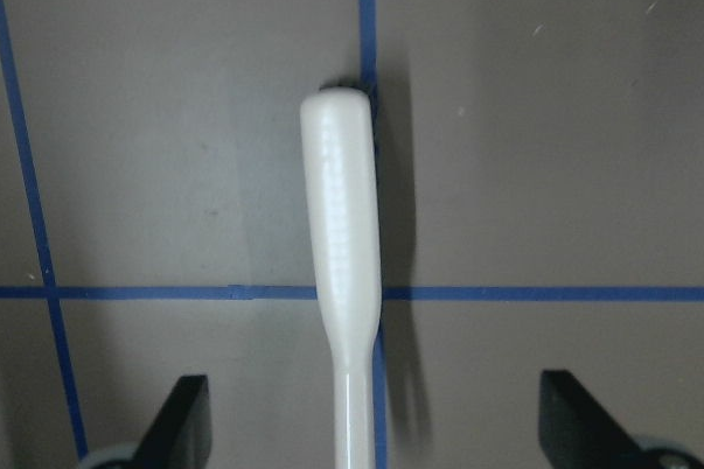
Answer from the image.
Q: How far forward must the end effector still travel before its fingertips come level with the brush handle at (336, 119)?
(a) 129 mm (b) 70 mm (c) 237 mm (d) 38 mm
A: (a)
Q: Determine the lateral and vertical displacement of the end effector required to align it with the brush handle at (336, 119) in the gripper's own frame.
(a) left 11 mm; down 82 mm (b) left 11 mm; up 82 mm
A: (b)
